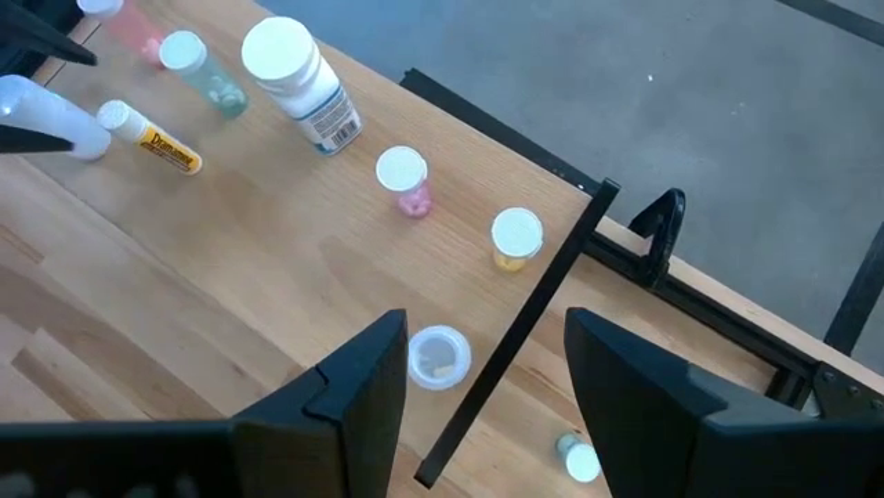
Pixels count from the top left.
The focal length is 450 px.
A sideways reach starts at the white cap at pixel <517, 228> and ends at the small bottle at pixel <290, 69>. Which image direction is that, right or left?
[A] right
[B] left
Answer: B
Suppose the white cap at pixel <517, 228> is pushed on its left side, camera view. Does it slide toward the white bottle at pixel <35, 111>?
[A] no
[B] yes
Answer: A
If something struck the small bottle at pixel <290, 69> on its right as seen in the photo, would the small bottle at pixel <290, 69> move toward the edge or the middle of the frame?
[A] the edge
[B] the middle
Answer: A
If this image were a map with north pointing up, which of the white cap at pixel <517, 228> or the white bottle at pixel <35, 111> would lie further north?
[A] the white cap
[B] the white bottle
Answer: B
